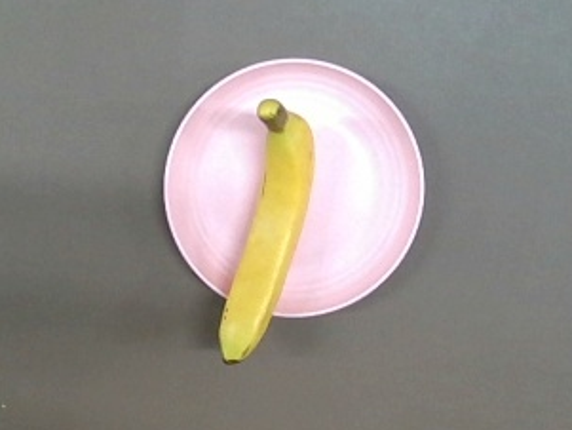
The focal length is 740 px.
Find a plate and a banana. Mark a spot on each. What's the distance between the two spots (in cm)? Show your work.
Plate: pixel (367, 196), depth ≈ 57.3 cm
Banana: pixel (282, 206), depth ≈ 54.6 cm
Offset across the image ≈ 6.7 cm
Depth offset = 57.3 - 54.6 = 2.7 cm
Straight-line distance = √(offset across the image² + depth offset²) = √(6.7² + 2.7²) = 7.2 cm
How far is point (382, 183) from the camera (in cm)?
56.8
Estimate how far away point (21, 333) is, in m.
0.613
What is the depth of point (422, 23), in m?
0.550
